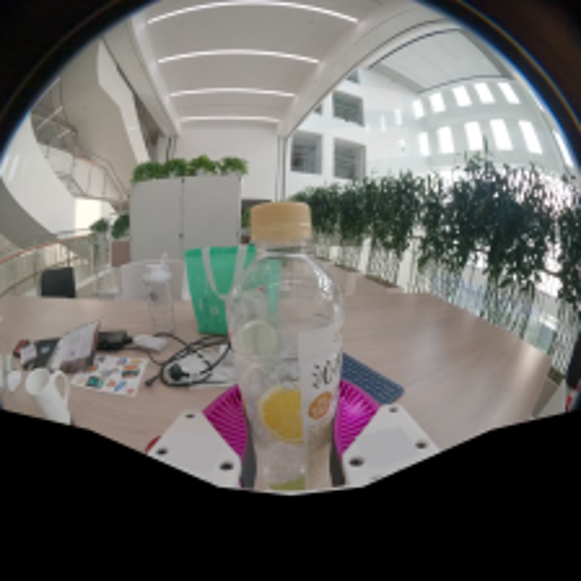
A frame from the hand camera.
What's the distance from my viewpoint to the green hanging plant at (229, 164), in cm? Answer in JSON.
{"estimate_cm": 271}

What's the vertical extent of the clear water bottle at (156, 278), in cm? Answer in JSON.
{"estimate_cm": 20}

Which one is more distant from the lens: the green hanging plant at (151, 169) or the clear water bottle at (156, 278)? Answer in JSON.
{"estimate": "green hanging plant"}

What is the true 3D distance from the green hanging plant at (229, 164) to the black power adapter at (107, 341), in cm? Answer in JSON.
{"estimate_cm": 293}

